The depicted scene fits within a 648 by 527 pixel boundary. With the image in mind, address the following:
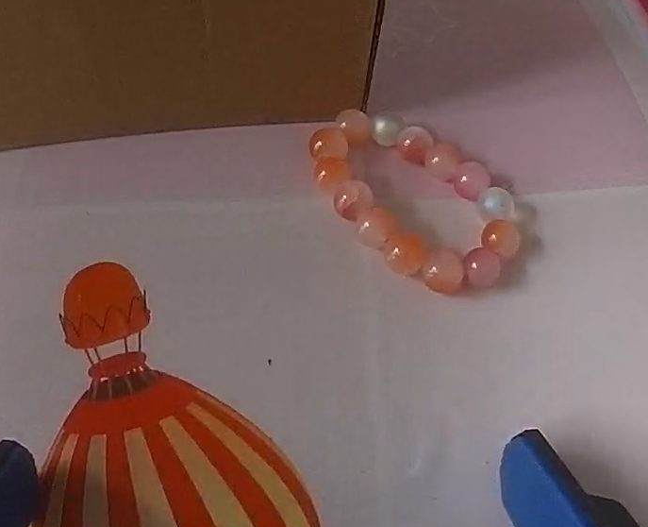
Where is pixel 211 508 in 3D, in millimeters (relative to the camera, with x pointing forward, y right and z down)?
(108, -22, 49)

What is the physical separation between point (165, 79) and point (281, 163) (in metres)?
0.04

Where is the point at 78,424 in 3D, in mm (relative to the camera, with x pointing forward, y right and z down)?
(114, -53, 35)

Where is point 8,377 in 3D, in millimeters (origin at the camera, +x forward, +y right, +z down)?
(118, -72, 26)

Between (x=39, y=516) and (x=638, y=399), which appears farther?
(x=638, y=399)

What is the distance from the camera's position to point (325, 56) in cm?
14.0

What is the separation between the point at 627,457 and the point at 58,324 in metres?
0.14

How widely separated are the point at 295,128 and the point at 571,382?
0.324ft

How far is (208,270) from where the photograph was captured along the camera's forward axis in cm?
13.6

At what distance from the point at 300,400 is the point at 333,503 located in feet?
0.08

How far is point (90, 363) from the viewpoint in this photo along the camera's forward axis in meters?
0.12

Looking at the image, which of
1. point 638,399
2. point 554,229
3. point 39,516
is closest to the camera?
point 39,516

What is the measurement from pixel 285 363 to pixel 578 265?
0.08 m

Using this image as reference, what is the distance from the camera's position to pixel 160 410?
0.386 feet

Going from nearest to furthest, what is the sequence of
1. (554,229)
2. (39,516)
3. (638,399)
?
(39,516)
(638,399)
(554,229)

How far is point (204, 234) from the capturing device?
14.1 cm

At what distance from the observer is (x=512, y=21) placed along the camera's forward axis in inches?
7.42

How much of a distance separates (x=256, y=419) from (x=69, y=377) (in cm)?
4.4

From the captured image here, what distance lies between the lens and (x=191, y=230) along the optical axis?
0.14 metres

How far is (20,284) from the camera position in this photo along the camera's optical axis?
0.13 m

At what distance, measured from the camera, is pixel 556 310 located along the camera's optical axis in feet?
0.44

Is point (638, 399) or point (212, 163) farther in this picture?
point (212, 163)
